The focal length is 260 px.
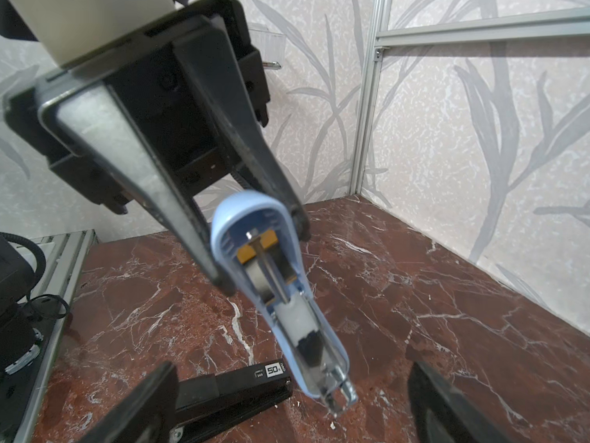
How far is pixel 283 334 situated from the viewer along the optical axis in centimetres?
9.7

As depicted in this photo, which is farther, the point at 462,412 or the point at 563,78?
the point at 563,78

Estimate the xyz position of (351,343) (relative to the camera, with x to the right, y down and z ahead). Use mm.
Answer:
(79, 162, 375)

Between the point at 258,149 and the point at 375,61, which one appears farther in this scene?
the point at 375,61

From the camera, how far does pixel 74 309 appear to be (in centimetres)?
40.6

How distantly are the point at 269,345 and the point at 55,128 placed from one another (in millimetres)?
340

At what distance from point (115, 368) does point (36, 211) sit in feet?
1.394

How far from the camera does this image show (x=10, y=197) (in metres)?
0.513

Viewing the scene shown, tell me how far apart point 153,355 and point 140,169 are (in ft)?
1.145

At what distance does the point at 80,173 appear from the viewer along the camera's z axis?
0.115 meters

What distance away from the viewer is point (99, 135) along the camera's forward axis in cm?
8.5

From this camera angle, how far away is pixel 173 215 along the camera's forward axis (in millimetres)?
80

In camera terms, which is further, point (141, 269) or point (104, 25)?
point (141, 269)

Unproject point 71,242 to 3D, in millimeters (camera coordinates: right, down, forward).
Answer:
(-475, 42, 551)

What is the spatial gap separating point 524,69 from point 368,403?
0.554m

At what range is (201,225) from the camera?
8.1cm

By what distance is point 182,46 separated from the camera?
9.5cm

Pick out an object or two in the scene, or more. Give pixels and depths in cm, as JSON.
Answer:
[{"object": "table", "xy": [452, 310], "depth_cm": 43.7}]
